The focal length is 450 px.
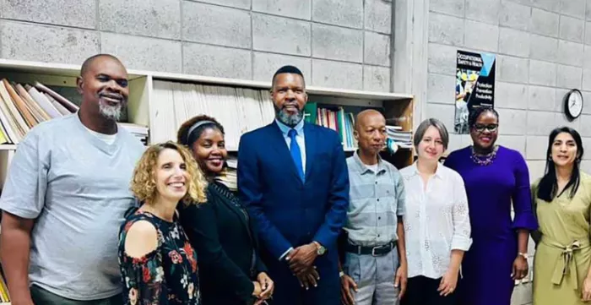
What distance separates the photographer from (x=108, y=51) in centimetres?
238

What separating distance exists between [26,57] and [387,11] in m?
2.39

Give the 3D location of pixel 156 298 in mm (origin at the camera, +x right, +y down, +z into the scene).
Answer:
(-437, 459, 1423)

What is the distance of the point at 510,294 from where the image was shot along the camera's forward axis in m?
2.66

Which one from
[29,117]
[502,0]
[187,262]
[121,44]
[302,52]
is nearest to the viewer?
[187,262]

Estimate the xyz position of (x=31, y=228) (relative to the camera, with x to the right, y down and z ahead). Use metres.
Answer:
(-0.92, 0.26, 1.58)

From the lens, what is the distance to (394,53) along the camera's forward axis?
341 cm

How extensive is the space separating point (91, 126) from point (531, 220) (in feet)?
7.86

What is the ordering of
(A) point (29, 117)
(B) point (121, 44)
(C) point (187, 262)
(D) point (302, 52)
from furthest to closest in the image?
1. (D) point (302, 52)
2. (B) point (121, 44)
3. (A) point (29, 117)
4. (C) point (187, 262)

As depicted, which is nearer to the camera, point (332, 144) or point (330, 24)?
point (332, 144)

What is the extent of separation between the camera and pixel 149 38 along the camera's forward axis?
249 cm

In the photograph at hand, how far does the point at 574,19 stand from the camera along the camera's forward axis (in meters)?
4.34

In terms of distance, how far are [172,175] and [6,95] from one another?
86cm

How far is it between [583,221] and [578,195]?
15 centimetres

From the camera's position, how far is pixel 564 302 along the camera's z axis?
267 cm

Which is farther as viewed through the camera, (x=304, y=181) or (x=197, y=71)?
(x=197, y=71)

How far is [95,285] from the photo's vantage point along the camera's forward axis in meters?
1.62

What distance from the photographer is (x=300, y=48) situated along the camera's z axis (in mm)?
3025

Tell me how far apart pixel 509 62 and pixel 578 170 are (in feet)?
5.08

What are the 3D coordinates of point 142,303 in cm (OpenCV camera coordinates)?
(-48, 48, 143)

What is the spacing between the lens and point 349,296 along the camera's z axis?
2.24m

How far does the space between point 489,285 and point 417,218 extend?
26.6 inches

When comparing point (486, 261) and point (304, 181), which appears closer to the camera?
point (304, 181)
